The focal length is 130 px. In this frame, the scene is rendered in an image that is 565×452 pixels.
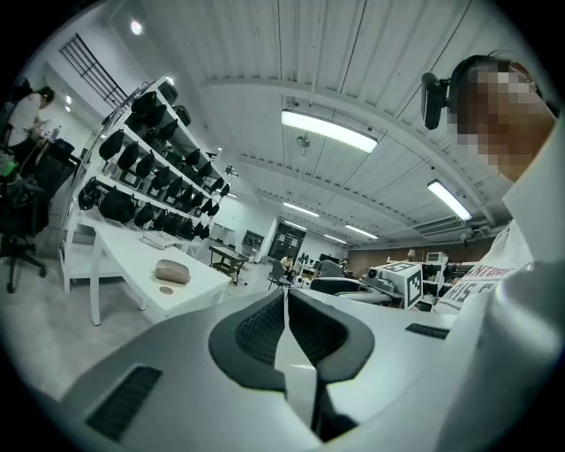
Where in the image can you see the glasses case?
(172, 271)

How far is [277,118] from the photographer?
1.768m

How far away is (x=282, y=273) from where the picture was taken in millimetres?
2659

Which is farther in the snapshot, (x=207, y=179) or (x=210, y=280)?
(x=207, y=179)

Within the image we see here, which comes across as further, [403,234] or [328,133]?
[403,234]

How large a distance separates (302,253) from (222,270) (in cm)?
284.9

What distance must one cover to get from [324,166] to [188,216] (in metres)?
2.525

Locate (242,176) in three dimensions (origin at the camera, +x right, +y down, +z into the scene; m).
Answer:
(-1.216, -1.425, 3.738)

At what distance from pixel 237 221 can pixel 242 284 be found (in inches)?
94.13

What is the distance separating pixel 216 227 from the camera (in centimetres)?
443.7

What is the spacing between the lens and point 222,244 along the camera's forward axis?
4362 millimetres

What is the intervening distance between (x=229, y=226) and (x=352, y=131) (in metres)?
4.335

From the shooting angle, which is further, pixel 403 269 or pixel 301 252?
pixel 301 252

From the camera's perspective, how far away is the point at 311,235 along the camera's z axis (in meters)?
4.580

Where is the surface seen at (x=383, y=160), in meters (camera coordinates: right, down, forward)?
(1.558, -0.998, 1.680)

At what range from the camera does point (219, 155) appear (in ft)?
8.409

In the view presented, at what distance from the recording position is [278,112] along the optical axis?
1.640 metres

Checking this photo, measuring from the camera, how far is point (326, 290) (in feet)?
0.715
